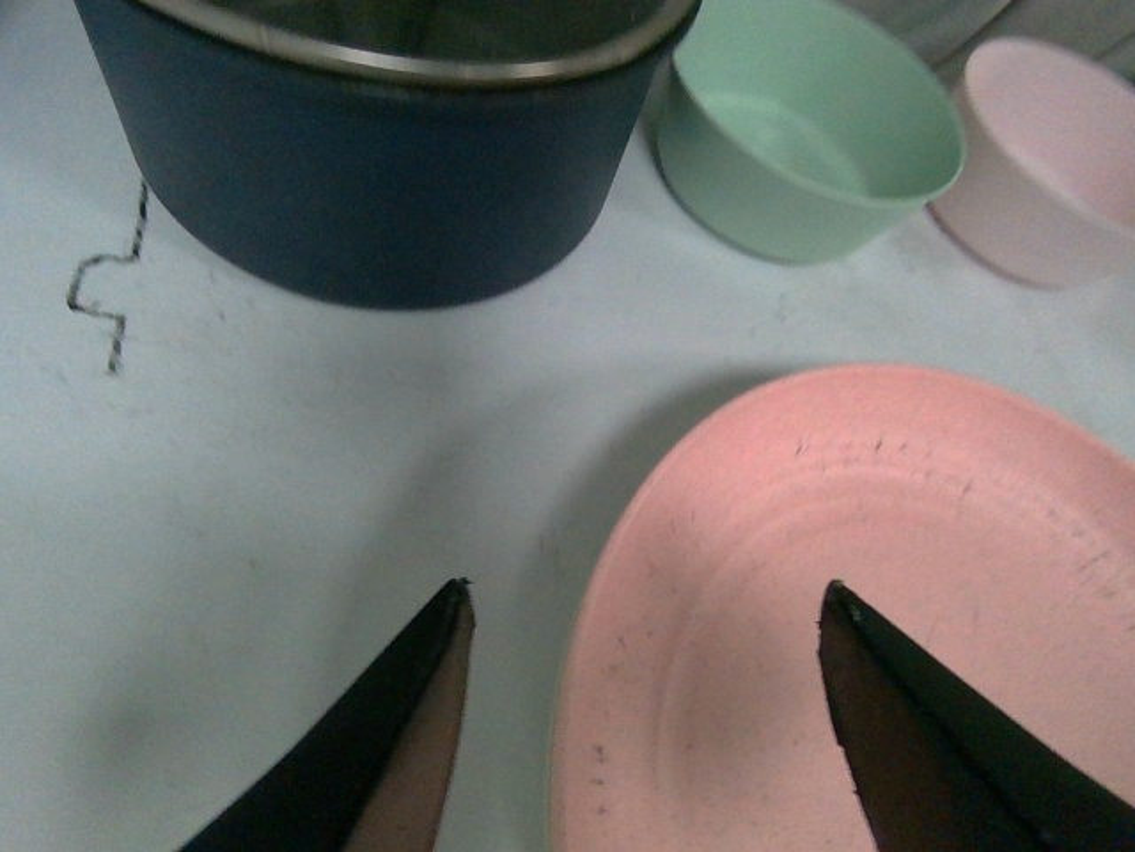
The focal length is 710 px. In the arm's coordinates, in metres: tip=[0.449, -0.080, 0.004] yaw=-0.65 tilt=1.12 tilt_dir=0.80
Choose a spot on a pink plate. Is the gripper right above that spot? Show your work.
Pink plate: at (967, 510)
Going straight down, the gripper lands at: (514, 710)
Gap right in the picture ~ 0.139 m
Gap up in the picture ~ 0.065 m
Picture right, in the arm's axes = (cos(yaw), sin(yaw)) = (cos(-0.65), sin(-0.65)) = (0.796, -0.605)
Picture up, in the arm's axes = (-sin(yaw), cos(yaw)) = (0.605, 0.796)
Move = gap right * picture right + gap up * picture up = 0.139 * (0.796, -0.605) + 0.065 * (0.605, 0.796) = (0.150, -0.032) m
New position = tip + move = (0.449, -0.080) + (0.150, -0.032) = (0.599, -0.112) m
Length of the move = sqrt(0.150**2 + (-0.032)**2) = 0.153 m
Lined up (within 0.02 m)? 0.153 >= 0.02, so no
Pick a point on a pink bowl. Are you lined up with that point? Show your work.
Pink bowl: at (1038, 203)
Going straight down, the gripper lands at: (514, 710)
Gap right in the picture ~ 0.191 m
Gap up in the picture ~ 0.192 m
Picture right, in the arm's axes = (cos(yaw), sin(yaw)) = (cos(-0.65), sin(-0.65)) = (0.796, -0.605)
Picture up, in the arm's axes = (-sin(yaw), cos(yaw)) = (0.605, 0.796)
Move = gap right * picture right + gap up * picture up = 0.191 * (0.796, -0.605) + 0.192 * (0.605, 0.796) = (0.268, 0.037) m
New position = tip + move = (0.449, -0.080) + (0.268, 0.037) = (0.717, -0.043) m
Length of the move = sqrt(0.268**2 + 0.037**2) = 0.271 m
Lined up (within 0.02 m)? 0.271 >= 0.02, so no
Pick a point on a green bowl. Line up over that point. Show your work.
Green bowl: at (809, 132)
Going straight down, the gripper lands at: (514, 710)
Gap right in the picture ~ 0.117 m
Gap up in the picture ~ 0.247 m
Picture right, in the arm's axes = (cos(yaw), sin(yaw)) = (cos(-0.65), sin(-0.65)) = (0.796, -0.605)
Picture up, in the arm's axes = (-sin(yaw), cos(yaw)) = (0.605, 0.796)
Move = gap right * picture right + gap up * picture up = 0.117 * (0.796, -0.605) + 0.247 * (0.605, 0.796) = (0.243, 0.126) m
New position = tip + move = (0.449, -0.080) + (0.243, 0.126) = (0.692, 0.046) m
Length of the move = sqrt(0.243**2 + 0.126**2) = 0.274 m
Lined up before the move (within 0.02 m)? 0.274 >= 0.02, so no
